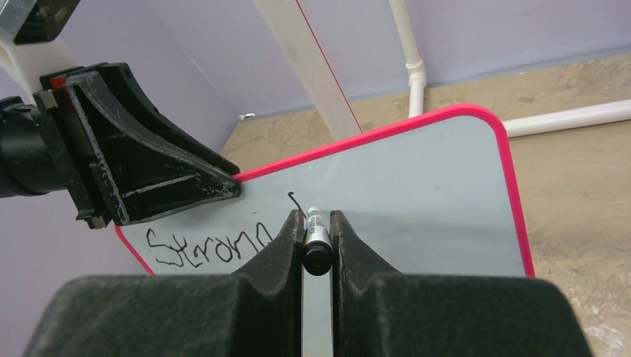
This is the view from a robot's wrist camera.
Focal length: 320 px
The depth at point <273, 181> is 0.241 metres.
Of the two, point <292, 242> and point <81, 59>, the one nearest the camera is point <292, 242>.
The estimated depth of point <600, 55> from the camera is 0.506 metres.
The segment joining point <600, 55> and point <436, 17> has a length of 0.263 metres.
The direct distance between point <578, 47> and point <273, 181> works out to 0.588 metres.
The camera is separated from point <578, 47> by 0.528 metres.
A string stretched from point <68, 153> to point <81, 59> would measure 0.578 metres.
Point <68, 153> and point <436, 17> differ in depth, and the closer of them is point <68, 153>.
